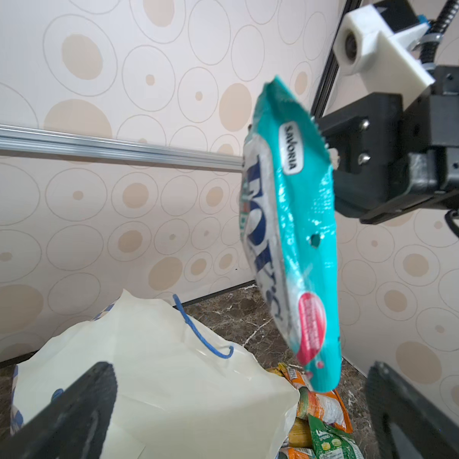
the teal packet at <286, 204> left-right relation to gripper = right
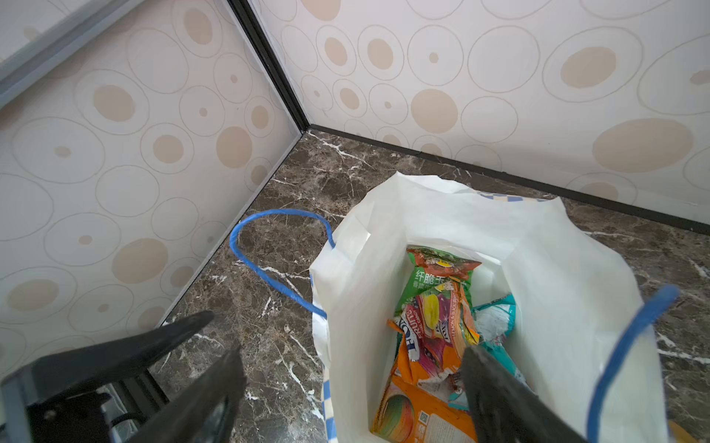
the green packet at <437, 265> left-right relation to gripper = right
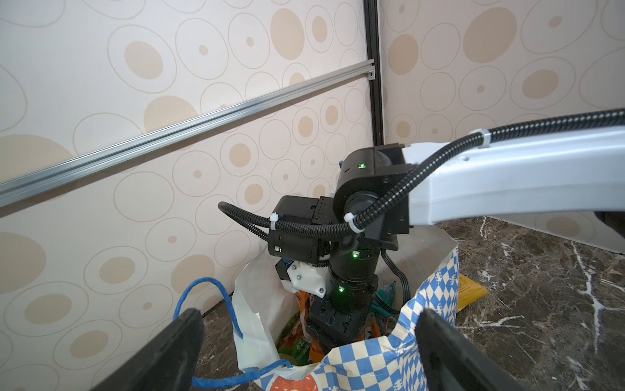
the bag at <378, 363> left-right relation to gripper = right
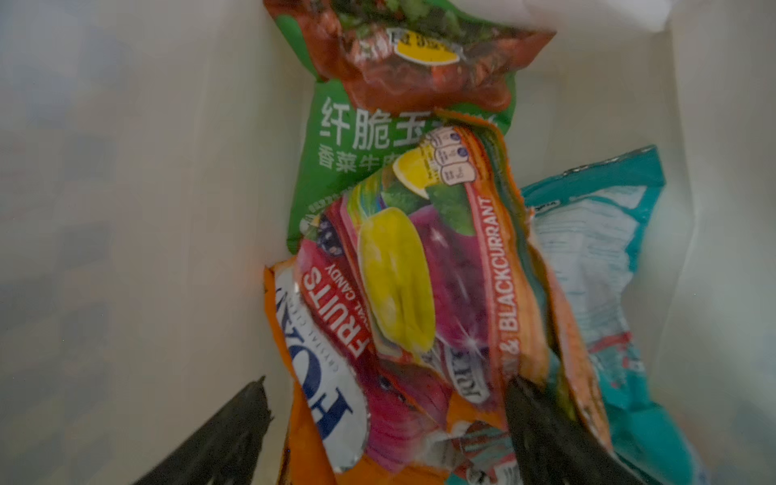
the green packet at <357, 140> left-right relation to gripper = left
